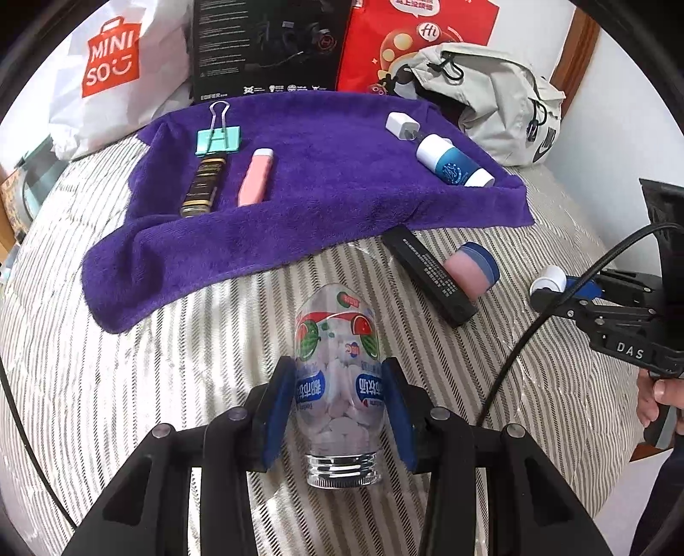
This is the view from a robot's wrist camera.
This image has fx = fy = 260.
Prompt: Which one is more in the foreground, the dark stick at (203,185) or the striped bed at (128,385)?
Response: The striped bed

Prompt: Work out whether the white plug at (401,125) or the pink stick at (255,177) is the more distant one.
Response: The white plug

Prompt: the depth at pixel (403,364)? Round it.
Response: 14 cm

Prompt: Is the green clip at (218,138) more in the foreground than the black bar at (430,273)?
Response: No

Prompt: distance from camera to pixel (264,257)? Round it.
Response: 14 cm

Prompt: Which of pixel (384,369) and pixel (413,287) is at the greater distance from the camera?
Response: Pixel (413,287)

Prompt: Looking at this photo, what's the depth of pixel (217,317)? Round it.
Response: 13 cm

Prompt: How far would I have to move to get from the dark stick at (203,185) to the green clip at (218,138) in a straight line? Round it.
Response: 7 cm

